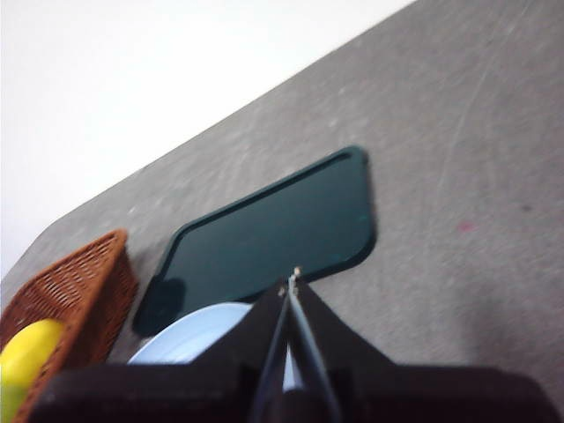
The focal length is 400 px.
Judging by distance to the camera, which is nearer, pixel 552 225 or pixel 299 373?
pixel 299 373

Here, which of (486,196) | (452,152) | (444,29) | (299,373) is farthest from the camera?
(444,29)

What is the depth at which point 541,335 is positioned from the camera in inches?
7.62

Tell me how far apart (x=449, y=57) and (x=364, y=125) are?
0.391 feet

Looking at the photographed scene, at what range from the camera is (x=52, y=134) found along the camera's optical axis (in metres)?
0.851

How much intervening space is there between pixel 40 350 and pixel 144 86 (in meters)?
0.538

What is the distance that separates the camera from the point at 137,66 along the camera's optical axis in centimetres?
74.7

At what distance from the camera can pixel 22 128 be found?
84.6 cm

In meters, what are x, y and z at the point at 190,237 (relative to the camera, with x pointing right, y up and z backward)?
(-0.118, -0.033, -0.477)

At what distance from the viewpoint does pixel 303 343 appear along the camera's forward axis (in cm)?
9.8

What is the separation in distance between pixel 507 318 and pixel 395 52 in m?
0.428

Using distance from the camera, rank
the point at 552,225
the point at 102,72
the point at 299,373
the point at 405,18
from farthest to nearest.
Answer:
the point at 102,72 > the point at 405,18 > the point at 552,225 > the point at 299,373

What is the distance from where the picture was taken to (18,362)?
37.8 cm

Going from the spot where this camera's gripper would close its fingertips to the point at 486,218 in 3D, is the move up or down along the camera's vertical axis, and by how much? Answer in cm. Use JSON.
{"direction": "up", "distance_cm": 2.4}

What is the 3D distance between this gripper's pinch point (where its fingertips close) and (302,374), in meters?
0.025

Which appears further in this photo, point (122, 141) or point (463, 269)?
point (122, 141)

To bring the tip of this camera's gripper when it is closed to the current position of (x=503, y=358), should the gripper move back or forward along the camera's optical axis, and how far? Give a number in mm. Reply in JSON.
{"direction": "forward", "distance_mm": 73}

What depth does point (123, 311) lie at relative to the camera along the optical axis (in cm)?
43.3

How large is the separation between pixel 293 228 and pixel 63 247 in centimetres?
62.7

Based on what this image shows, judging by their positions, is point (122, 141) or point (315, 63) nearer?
point (315, 63)

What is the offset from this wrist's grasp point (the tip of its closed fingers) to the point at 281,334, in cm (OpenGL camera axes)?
(-0.3, -0.3, 2.0)

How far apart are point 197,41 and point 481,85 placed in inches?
20.39

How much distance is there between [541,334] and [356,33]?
61.3 centimetres

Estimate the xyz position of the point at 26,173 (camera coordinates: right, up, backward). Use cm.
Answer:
(-60.4, 8.6, -91.9)

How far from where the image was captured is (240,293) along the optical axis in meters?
0.339

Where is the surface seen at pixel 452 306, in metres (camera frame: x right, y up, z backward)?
(0.095, -0.056, -0.231)

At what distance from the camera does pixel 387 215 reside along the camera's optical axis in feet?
1.039
